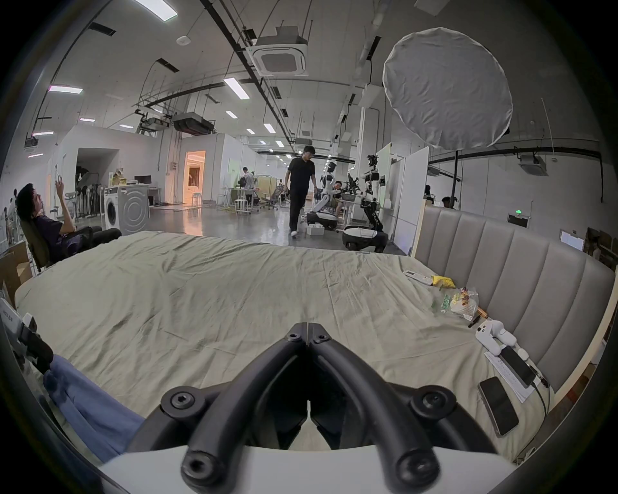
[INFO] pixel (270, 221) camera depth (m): 4.62
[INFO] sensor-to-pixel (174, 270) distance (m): 0.56
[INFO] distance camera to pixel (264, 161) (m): 6.76
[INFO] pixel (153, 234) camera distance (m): 0.91
